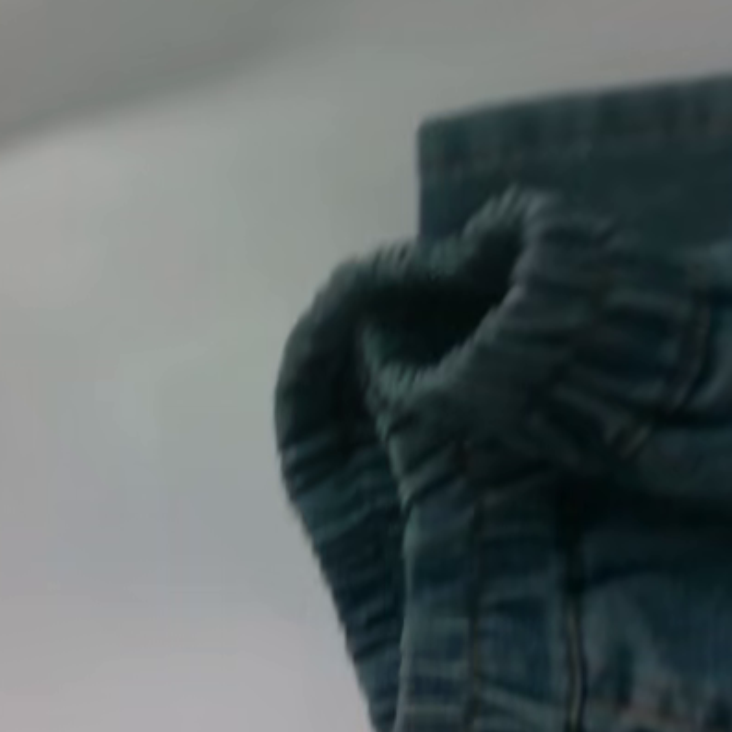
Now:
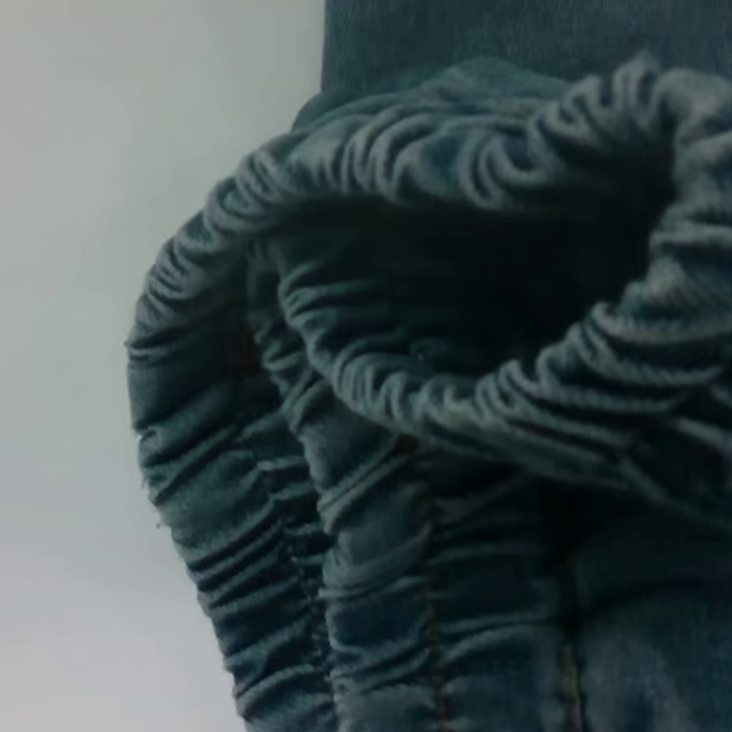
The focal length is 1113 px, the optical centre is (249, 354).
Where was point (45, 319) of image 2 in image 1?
[242, 395]
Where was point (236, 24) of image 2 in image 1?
[376, 198]
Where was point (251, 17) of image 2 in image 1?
[386, 193]
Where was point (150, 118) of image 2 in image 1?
[315, 263]
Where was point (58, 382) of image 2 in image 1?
[248, 436]
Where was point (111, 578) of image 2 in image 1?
[278, 568]
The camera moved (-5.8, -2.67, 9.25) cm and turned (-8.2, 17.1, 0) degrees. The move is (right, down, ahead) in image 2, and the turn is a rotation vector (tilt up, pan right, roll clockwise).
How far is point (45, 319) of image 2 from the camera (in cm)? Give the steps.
Same point in image 1: (242, 395)
Lens distortion: small
With the camera's turn undone = (242, 395) rotated by (8.2, -17.1, 0) degrees = (-103, 232)
Parallax in x = -103 − 45 = -148 px
Pixels from centre = -103 − 249 = -352 px
Depth = (focal length × move right − pixels from centre × move ahead) ÷ parallax = (1113 × (-5.8) − (-352) × 9.25) ÷ (-148) = (-6455.4 − (-3256)) ÷ (-148) = -3199.4 ÷ (-148) = 21.6 cm
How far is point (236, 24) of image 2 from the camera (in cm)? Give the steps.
Same point in image 1: (376, 198)
Lens distortion: small
With the camera's turn undone = (376, 198) rotated by (8.2, -17.1, 0) degrees = (39, 27)
Parallax in x = 39 − 236 = -197 px
Pixels from centre = 39 − 249 = -210 px
Depth = (focal length × move right − pixels from centre × move ahead) ÷ parallax = (1113 × (-5.8) − (-210) × 9.25) ÷ (-197) = (-6455.4 − (-1942.5)) ÷ (-197) = -4512.9 ÷ (-197) = 22.9 cm
